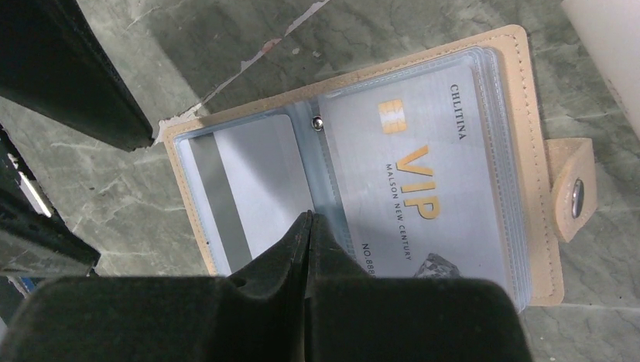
[request] i need the depth for the holder located at 545,226
In inches, please.
[reply] roughly 4.7 in
[request] i need the depth for the VIP card located at 423,188
In inches, please.
[reply] roughly 4.7 in
[request] i need the depth for the counter located at 423,25
In inches, please.
[reply] roughly 4.8 in
[request] i need the depth for the spot at pixel 164,149
In inches, please.
[reply] roughly 6.9 in
[request] i need the depth for the striped card located at 250,188
In inches, please.
[reply] roughly 6.0 in
[request] i need the depth for the spot at pixel 249,26
In inches, please.
[reply] roughly 5.6 in
